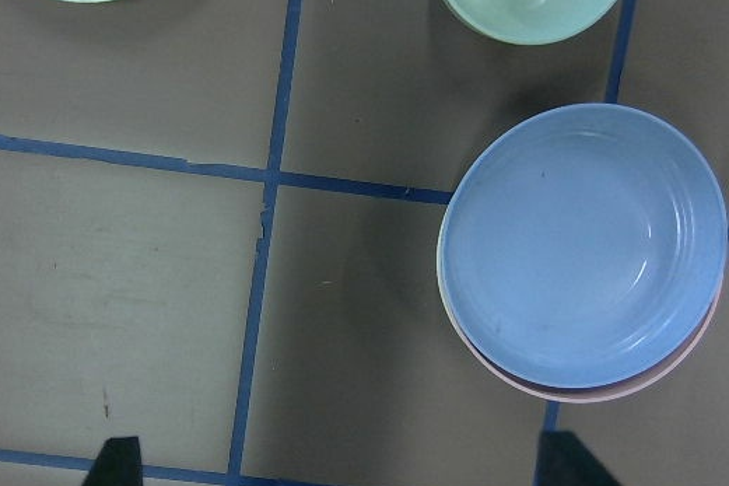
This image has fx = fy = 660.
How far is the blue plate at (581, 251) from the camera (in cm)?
45.7
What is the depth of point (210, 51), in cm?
47.3
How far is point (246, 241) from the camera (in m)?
0.49
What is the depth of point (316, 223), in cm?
49.4
